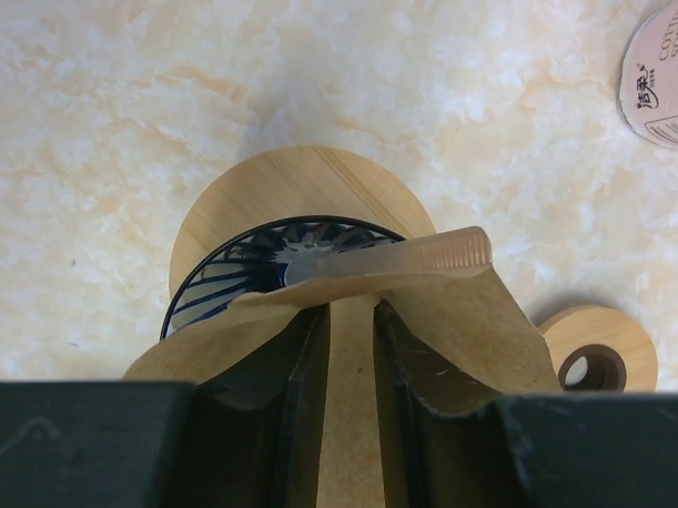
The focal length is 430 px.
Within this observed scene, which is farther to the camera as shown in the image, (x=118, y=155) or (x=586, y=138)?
(x=586, y=138)

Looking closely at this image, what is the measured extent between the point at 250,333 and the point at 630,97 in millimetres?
345

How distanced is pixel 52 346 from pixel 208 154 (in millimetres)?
182

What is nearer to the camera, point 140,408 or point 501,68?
point 140,408

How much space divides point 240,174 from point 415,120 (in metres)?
0.188

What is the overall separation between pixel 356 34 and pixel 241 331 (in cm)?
25.7

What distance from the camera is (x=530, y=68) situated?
0.329 m

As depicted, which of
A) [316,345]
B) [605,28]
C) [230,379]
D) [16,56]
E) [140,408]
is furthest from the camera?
[605,28]

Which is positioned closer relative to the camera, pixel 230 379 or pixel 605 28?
pixel 230 379

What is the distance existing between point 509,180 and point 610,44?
0.432 feet

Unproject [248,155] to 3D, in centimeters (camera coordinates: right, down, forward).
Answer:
(-6.6, -7.1, 31.5)

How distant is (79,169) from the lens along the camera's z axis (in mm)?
305

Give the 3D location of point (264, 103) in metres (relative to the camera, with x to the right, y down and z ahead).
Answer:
(-0.053, -0.108, 0.312)

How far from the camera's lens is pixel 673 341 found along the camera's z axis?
0.374 m

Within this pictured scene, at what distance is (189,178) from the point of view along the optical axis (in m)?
0.313

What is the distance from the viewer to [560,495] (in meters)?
0.029

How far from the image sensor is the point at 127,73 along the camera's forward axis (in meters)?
0.300

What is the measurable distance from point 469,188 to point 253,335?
0.815 feet

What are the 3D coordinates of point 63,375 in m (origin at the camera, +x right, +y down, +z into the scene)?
(-0.205, 0.090, 0.322)

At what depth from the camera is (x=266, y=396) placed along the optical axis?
0.226ft

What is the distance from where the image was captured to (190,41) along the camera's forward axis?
30.1 centimetres

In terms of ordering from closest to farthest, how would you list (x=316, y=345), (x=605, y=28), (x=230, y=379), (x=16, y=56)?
(x=230, y=379) < (x=316, y=345) < (x=16, y=56) < (x=605, y=28)

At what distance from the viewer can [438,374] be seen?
83 millimetres
